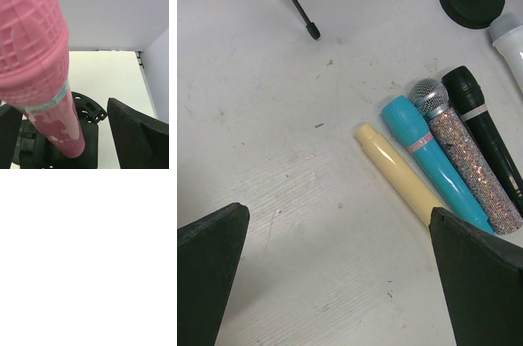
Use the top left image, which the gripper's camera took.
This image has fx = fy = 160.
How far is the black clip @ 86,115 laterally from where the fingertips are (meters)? 0.024 m right, approximately.
